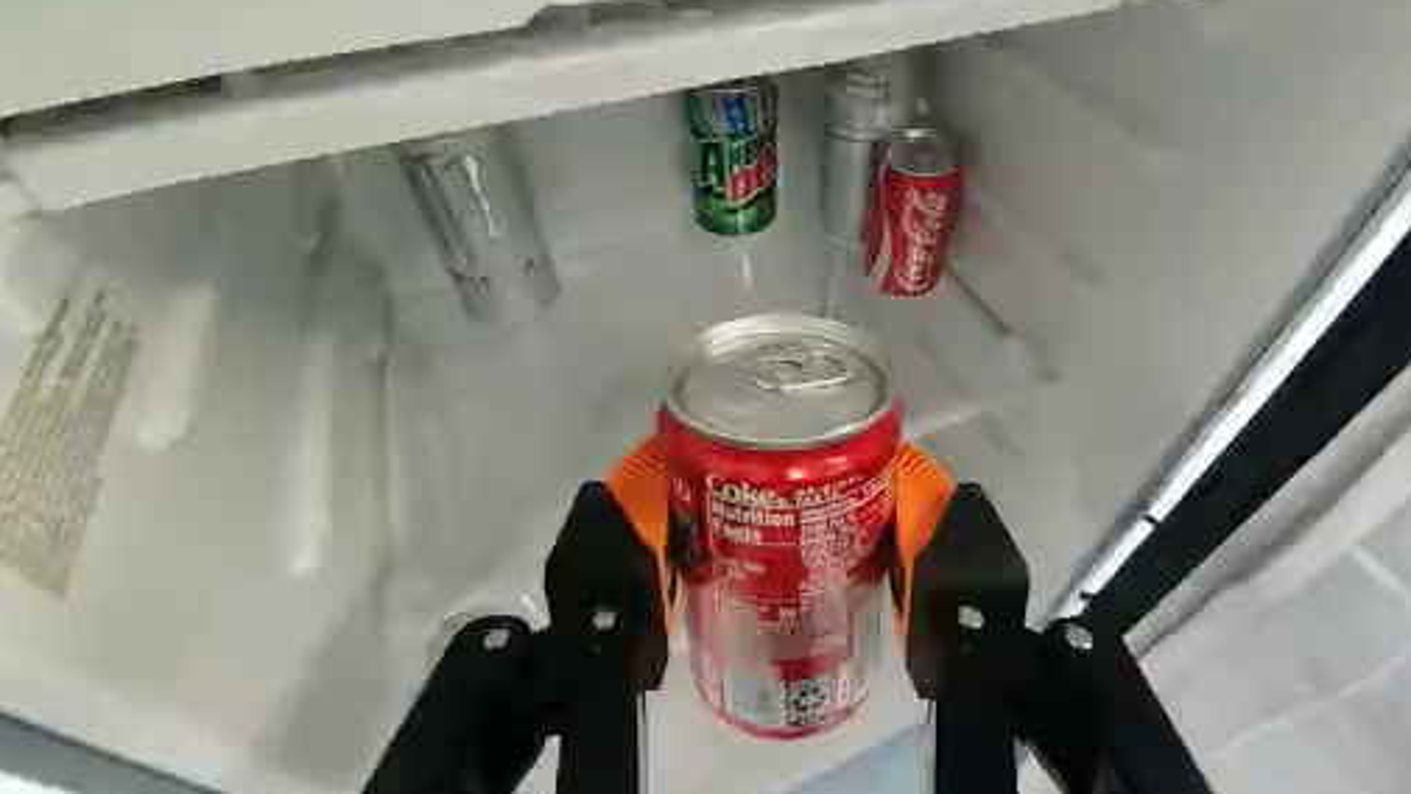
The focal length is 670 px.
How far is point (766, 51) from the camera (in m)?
0.20
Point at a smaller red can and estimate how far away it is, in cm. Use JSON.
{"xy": [915, 216], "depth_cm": 43.2}
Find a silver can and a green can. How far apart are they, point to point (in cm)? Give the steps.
Silver can: pixel (861, 132), depth ≈ 43.3 cm
Green can: pixel (733, 157), depth ≈ 46.5 cm
Offset in the image plane ≈ 8.7 cm
Depth offset = 46.5 − 43.3 = 3.2 cm
Total distance = √(offset in the image plane² + depth offset²) = √(8.7² + 3.2²) = 9.3 cm
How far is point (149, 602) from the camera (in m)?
0.17
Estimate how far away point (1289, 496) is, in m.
0.31
